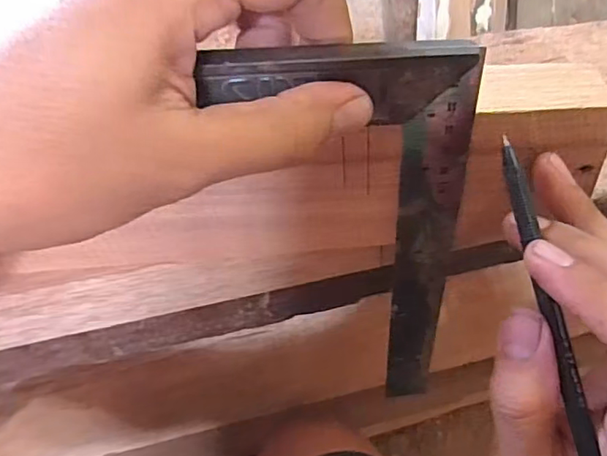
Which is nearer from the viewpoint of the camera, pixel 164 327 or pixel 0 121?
pixel 0 121

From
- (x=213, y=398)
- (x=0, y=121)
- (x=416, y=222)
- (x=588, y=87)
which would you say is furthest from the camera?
(x=213, y=398)

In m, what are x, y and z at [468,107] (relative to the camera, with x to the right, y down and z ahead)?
(0.060, -0.043, 0.201)

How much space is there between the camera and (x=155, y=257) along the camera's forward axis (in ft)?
0.838

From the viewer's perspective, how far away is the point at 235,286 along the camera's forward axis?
11.01 inches

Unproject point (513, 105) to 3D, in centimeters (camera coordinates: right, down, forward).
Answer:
(7.8, -4.6, 20.4)

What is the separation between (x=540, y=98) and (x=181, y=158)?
5.17 inches

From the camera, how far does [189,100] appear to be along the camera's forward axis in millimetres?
173

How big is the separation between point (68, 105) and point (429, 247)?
0.527 ft

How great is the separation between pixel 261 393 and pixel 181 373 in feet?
0.333

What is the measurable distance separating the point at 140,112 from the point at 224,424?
58.2 cm

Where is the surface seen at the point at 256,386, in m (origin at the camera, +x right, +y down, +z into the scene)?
(-0.048, 0.173, 0.642)

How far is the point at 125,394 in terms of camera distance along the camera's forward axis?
23.58 inches

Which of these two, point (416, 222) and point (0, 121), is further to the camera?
point (416, 222)

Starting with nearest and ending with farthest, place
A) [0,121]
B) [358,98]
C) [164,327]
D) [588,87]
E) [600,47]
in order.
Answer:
[0,121]
[358,98]
[588,87]
[164,327]
[600,47]

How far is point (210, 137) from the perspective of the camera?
167 mm

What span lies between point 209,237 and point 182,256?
1.5 centimetres

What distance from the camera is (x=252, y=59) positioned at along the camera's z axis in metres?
0.182

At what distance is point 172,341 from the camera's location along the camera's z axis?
32.2cm

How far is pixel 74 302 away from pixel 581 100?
8.86 inches

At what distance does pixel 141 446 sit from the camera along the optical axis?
67.7 centimetres

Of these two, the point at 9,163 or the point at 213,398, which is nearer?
the point at 9,163

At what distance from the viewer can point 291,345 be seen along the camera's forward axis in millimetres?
596
